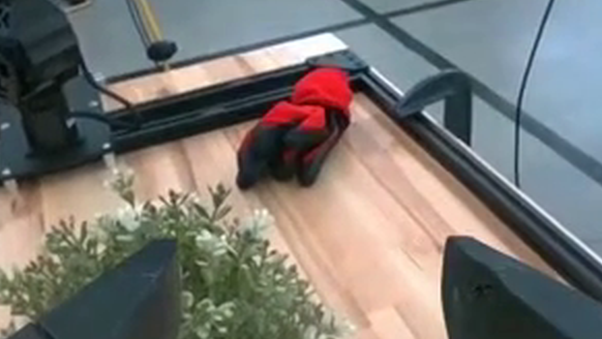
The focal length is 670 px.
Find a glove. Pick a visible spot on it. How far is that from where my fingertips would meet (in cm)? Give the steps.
Where the fingertips would meet: at (317, 264), depth ≈ 10.9 cm
Glove: at (292, 137), depth ≈ 64.7 cm
Forward = object depth - fingertip depth = 64.7 - 10.9 = 53.8 cm
Right of the fingertips ≈ 2.8 cm
Down from the fingertips ≈ -3.1 cm
Total distance = √(forward² + right² + down²) = √(53.8² + 2.8² + (-3.1)²) = 54.0 cm
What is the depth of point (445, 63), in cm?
275.2
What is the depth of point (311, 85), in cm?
72.1
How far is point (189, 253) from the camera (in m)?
0.293
